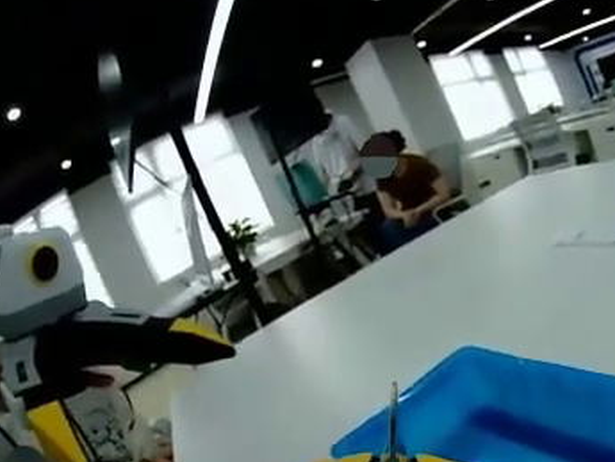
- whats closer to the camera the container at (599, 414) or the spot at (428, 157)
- the container at (599, 414)
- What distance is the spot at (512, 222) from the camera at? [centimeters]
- about 65.6 centimeters
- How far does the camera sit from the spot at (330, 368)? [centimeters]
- about 43.6 centimeters
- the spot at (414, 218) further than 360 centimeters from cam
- no
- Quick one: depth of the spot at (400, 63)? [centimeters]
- about 396.4 centimeters
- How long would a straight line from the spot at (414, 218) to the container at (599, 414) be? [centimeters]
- about 203.2 centimeters
